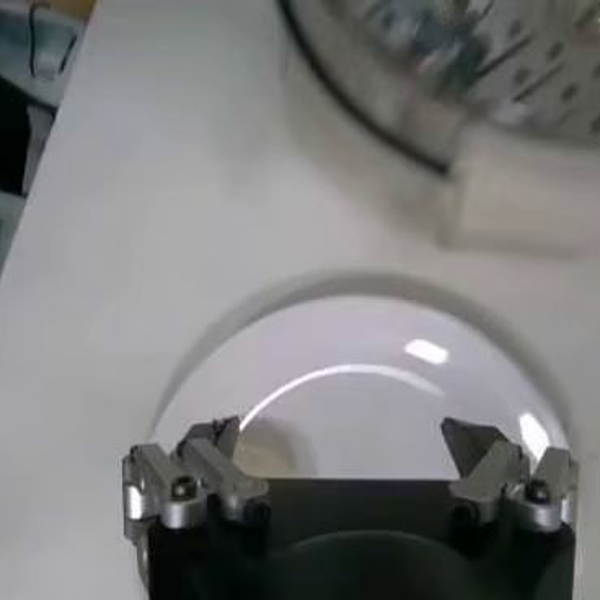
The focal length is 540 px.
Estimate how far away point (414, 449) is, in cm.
39.3
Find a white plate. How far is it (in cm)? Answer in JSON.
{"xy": [341, 377], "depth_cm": 39.7}
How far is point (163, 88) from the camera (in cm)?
43.6
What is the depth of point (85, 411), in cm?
39.3
